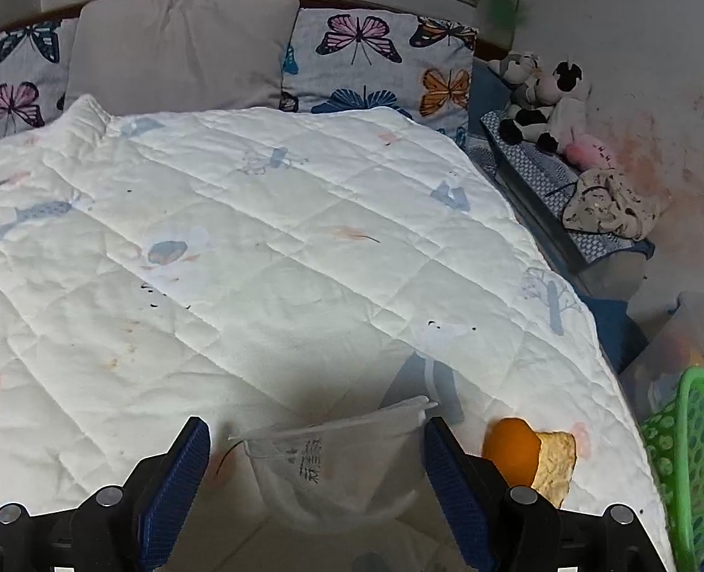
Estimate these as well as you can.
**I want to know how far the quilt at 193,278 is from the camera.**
Approximately 18.1 cm.

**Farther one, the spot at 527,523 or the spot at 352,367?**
The spot at 352,367.

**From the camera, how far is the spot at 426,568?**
Approximately 11.1 cm.

